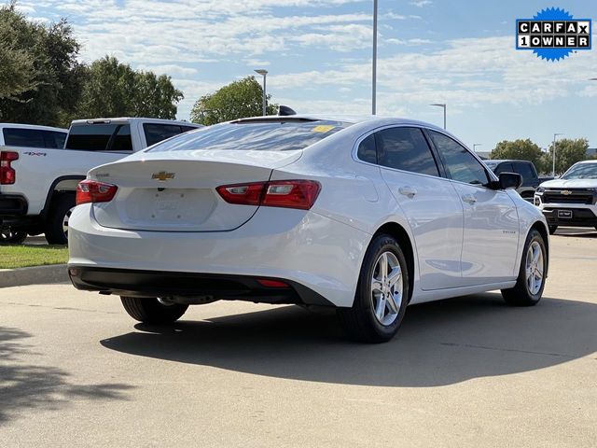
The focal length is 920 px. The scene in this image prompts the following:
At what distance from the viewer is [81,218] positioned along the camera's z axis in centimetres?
633

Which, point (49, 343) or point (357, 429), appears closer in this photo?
point (357, 429)

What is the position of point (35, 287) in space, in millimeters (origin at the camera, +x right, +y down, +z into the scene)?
(-2758, 671, 9625)

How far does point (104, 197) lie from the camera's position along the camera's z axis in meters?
6.26

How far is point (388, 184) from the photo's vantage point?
657 cm

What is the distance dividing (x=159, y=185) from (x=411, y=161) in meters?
2.16

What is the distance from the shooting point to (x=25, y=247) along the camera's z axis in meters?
13.0

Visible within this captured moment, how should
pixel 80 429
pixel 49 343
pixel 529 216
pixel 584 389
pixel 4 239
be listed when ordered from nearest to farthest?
pixel 80 429 < pixel 584 389 < pixel 49 343 < pixel 529 216 < pixel 4 239

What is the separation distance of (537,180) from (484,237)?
23204 millimetres

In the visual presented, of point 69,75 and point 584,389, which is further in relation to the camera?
point 69,75

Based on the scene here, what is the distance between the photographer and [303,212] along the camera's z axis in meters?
5.73

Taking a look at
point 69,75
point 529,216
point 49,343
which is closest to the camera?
point 49,343

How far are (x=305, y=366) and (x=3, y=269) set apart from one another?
5.34m

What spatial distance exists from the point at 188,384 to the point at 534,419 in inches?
74.0

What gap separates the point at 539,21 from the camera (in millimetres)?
27875

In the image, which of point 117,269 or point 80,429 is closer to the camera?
point 80,429

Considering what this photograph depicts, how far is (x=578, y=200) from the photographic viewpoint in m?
21.2

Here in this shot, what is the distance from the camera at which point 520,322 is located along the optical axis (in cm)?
771

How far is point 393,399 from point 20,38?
119 feet

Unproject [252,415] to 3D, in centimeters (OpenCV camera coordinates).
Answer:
(-23, 94, 448)

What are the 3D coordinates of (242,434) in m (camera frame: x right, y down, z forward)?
(-0.25, 0.95, 4.16)

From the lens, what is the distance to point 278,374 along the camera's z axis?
5426 mm

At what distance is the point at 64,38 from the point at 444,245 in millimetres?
40867
